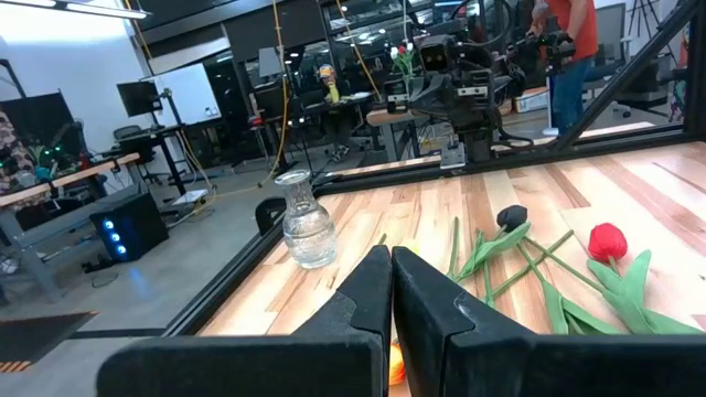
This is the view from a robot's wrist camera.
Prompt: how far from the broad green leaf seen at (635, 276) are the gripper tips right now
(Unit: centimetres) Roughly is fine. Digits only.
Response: 32

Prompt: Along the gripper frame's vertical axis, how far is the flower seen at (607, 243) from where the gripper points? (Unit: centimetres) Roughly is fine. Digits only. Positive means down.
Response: 11

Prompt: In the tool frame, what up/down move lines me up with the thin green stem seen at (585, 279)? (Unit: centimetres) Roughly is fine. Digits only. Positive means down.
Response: 14

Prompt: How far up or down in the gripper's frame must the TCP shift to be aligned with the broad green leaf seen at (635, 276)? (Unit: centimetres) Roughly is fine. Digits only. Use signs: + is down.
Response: 12

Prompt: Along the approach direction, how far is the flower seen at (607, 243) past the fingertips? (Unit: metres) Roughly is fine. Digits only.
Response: 0.23

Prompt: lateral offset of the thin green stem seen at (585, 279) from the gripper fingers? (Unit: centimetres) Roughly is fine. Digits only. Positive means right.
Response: 22

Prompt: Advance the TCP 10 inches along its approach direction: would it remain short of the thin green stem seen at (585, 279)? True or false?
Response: False

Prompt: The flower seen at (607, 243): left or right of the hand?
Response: right

